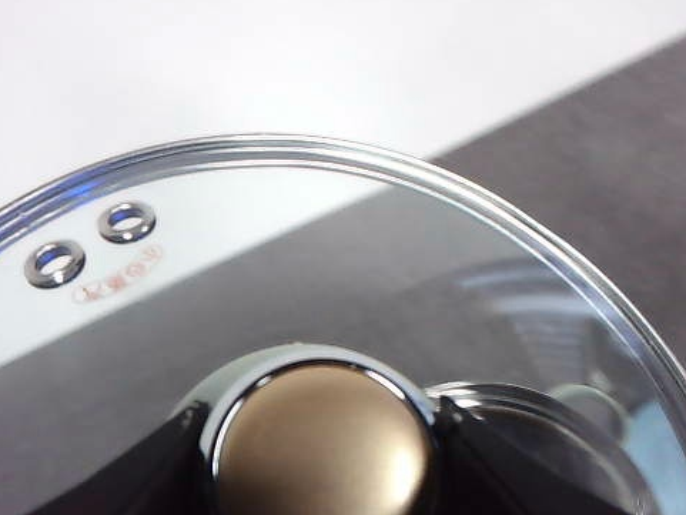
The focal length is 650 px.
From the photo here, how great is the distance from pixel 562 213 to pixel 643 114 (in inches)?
9.63

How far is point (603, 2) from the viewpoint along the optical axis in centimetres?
98.8

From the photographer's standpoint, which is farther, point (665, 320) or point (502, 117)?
point (502, 117)

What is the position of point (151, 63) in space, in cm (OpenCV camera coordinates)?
(-21.3, -21.5, 72.7)

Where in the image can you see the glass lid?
(284, 260)

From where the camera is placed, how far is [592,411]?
177 millimetres

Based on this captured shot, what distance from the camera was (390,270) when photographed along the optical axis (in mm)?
192

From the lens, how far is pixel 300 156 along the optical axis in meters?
0.20

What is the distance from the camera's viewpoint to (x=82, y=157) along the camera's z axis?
0.75 meters

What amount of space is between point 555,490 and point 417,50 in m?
0.85

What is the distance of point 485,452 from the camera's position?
0.10 meters

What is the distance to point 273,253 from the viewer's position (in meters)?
0.19

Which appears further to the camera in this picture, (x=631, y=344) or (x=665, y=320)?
(x=665, y=320)

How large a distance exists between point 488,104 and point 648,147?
0.23 metres

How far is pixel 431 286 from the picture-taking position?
0.19 m

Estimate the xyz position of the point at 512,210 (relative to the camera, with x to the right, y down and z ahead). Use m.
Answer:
(0.050, -0.014, 0.195)
